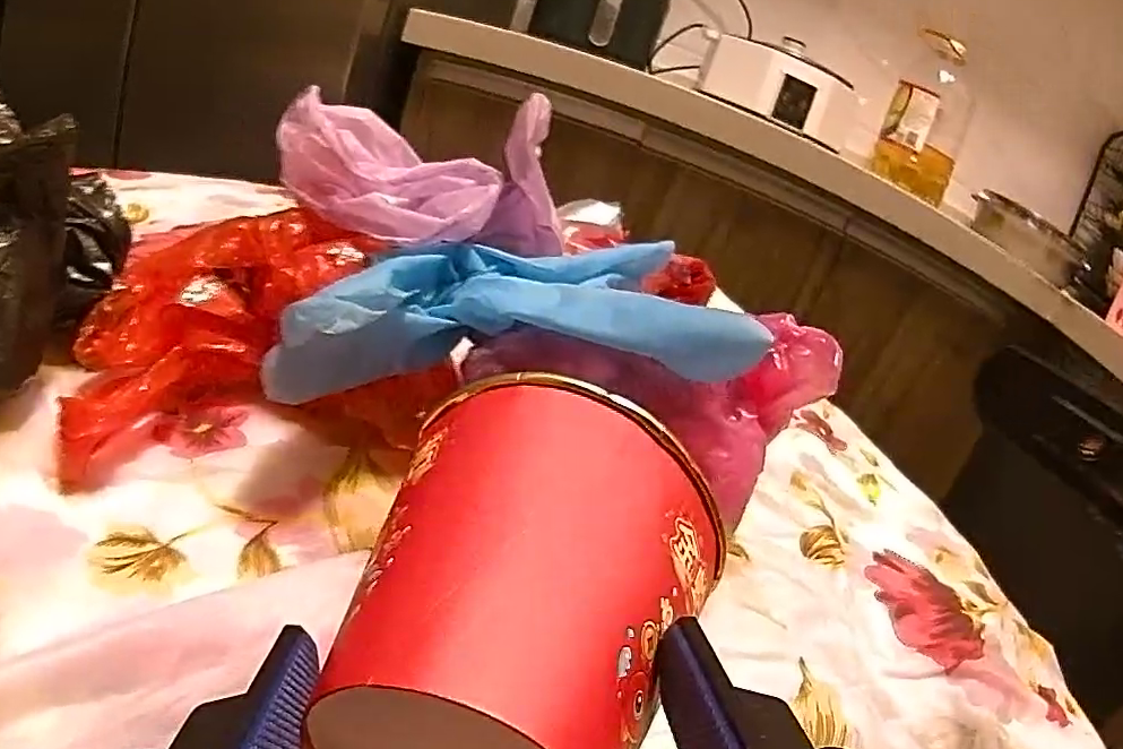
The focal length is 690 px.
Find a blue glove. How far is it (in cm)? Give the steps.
Pixel: (400, 315)
Edge pixels: (280, 328), (695, 307)
Size in pixels = sqrt((695 - 280)^2 + (328 - 307)^2) = 416 px
Real size: about 9.9 cm
Distance = focal length * real size / size in pixels = 690 * 9.9 / 416 = 16.4 cm
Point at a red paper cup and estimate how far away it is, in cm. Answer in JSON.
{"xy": [483, 707], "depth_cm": 8.8}
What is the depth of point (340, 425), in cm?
21.5
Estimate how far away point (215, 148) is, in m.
0.803
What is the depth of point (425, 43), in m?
0.779
